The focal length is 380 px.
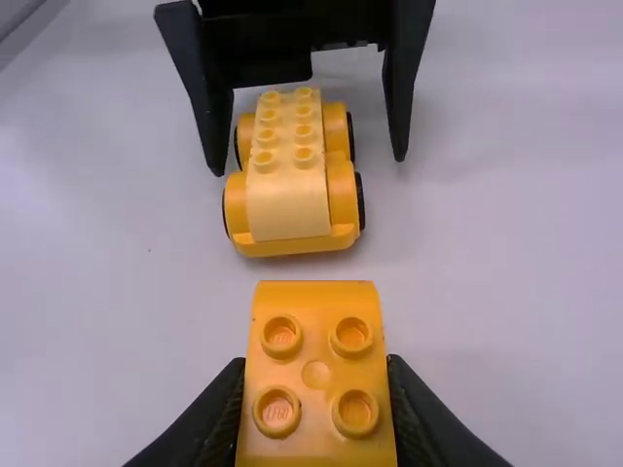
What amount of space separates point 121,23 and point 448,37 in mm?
335

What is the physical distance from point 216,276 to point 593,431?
0.487 feet

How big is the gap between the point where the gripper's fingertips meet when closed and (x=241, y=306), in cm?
7.4

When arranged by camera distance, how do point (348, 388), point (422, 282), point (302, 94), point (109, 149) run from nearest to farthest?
1. point (348, 388)
2. point (422, 282)
3. point (302, 94)
4. point (109, 149)

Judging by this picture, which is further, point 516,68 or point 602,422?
point 516,68

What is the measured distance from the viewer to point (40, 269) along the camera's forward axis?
0.189 meters

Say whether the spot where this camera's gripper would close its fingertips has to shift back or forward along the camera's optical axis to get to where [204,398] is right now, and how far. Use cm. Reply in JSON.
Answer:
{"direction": "back", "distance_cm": 2.4}

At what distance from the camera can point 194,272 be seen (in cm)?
17.6

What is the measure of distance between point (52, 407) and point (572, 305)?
0.202 metres

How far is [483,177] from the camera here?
0.193m

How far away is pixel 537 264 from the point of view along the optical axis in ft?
0.517

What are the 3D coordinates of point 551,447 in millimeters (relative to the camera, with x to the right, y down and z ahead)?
(74, 65, 116)

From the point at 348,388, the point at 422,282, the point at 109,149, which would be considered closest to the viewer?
the point at 348,388

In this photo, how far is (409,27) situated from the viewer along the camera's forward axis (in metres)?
0.167

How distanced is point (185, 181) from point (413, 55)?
0.450 feet

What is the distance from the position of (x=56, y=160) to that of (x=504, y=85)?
29.6cm

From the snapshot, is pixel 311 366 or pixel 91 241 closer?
pixel 311 366

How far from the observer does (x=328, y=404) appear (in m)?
0.080

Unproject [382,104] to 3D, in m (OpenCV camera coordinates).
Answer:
(0.045, -0.086, 0.245)

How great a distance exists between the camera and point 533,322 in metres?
0.142

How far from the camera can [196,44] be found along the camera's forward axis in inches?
6.85

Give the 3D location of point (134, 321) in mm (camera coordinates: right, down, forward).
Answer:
(-76, 36, 163)

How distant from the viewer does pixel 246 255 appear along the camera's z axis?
0.165 metres

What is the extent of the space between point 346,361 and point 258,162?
0.093 meters

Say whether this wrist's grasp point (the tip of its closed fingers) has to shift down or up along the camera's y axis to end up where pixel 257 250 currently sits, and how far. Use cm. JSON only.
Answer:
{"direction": "up", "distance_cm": 3.0}

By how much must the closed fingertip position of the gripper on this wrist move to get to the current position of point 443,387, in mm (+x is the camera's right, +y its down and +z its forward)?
(44, 17, 36)

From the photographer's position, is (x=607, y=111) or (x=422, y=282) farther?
(x=607, y=111)
